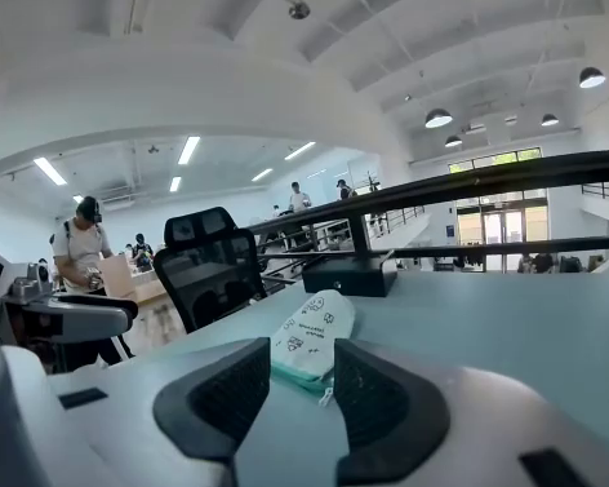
Of the pouch at (315, 332) and the spot at pixel (336, 85), which sits deeper in the scene? -> spot at pixel (336, 85)
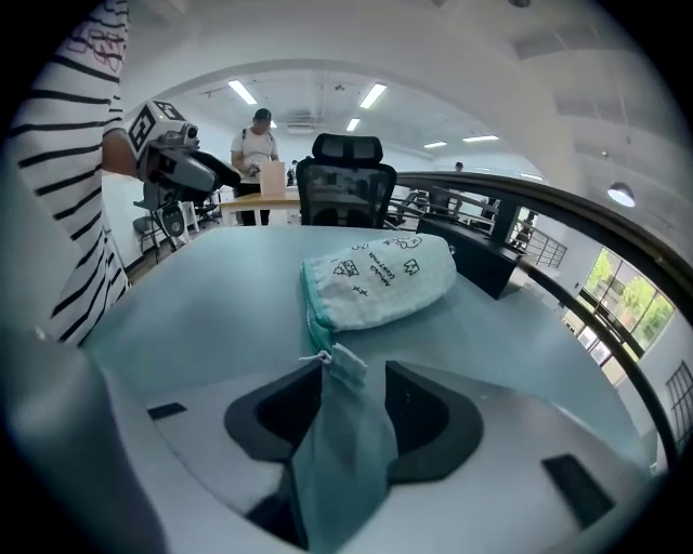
Of the spot at pixel (336, 419) and the pouch at (378, 276), which sits deeper in the scene? -> pouch at (378, 276)
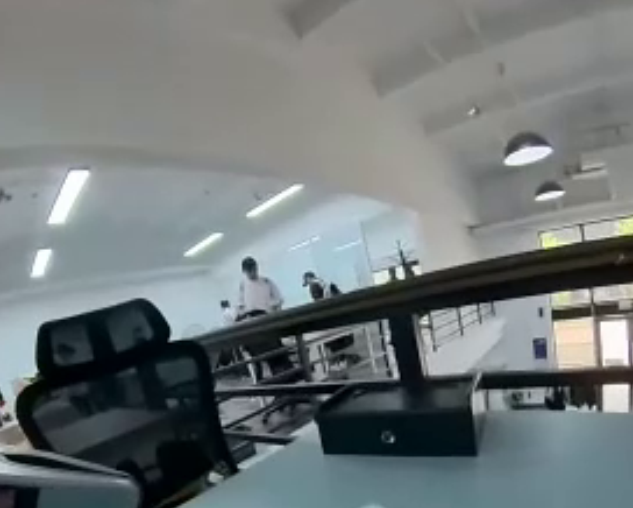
Of the spot at pixel (222, 92) and the spot at pixel (180, 127), which sits deeper in the scene? -> spot at pixel (222, 92)
